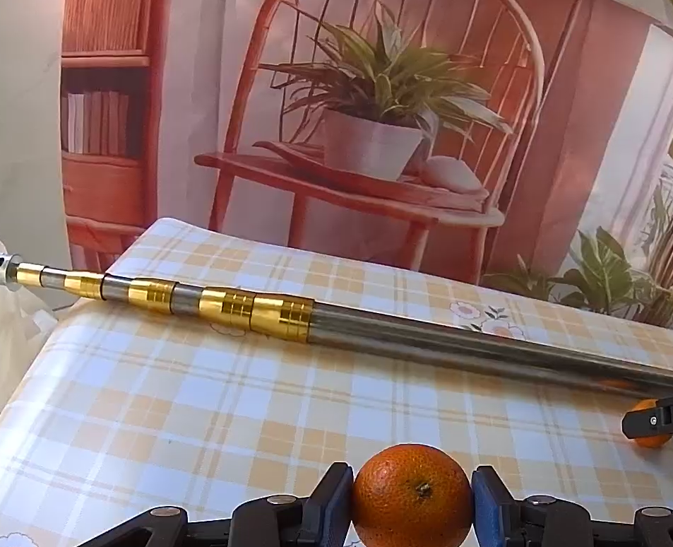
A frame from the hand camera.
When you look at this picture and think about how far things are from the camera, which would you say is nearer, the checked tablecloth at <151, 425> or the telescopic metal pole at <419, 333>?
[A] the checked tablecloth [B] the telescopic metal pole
[A] the checked tablecloth
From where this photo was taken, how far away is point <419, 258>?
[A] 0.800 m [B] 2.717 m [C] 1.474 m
[A] 0.800 m
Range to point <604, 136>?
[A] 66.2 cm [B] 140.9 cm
[A] 66.2 cm
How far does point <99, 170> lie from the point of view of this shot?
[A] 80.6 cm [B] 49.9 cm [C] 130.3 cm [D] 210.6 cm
[A] 80.6 cm
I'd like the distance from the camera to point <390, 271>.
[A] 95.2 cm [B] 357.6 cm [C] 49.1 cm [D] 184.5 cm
[C] 49.1 cm
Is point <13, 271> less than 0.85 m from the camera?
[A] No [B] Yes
[B] Yes
